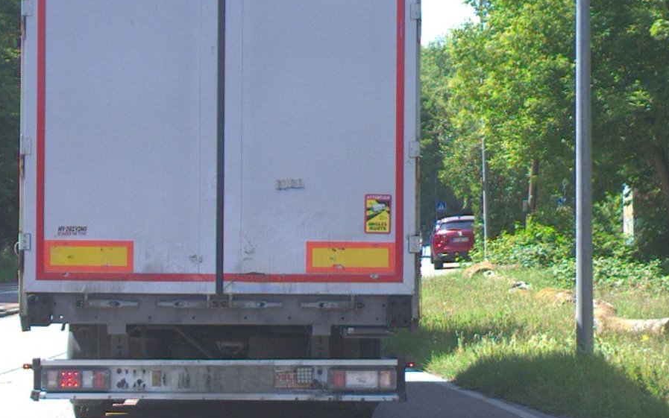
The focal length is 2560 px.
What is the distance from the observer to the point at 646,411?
60.3 feet

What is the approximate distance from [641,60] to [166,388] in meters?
39.8

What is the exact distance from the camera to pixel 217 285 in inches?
620

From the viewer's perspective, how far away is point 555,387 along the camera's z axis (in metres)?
20.8

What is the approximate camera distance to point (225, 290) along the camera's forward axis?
1588 cm

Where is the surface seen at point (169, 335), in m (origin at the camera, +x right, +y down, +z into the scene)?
(-1.18, 0.90, 18.31)

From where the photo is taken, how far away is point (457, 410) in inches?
795

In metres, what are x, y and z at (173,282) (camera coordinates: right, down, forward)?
(-0.99, 0.45, 15.68)

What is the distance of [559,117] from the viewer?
52270mm

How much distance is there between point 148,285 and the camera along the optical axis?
1574cm

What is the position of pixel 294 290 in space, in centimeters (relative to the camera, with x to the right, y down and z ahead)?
(-25, 50, 1586)

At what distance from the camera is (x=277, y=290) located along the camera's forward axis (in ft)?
52.1

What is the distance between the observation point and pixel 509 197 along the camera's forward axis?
6050cm
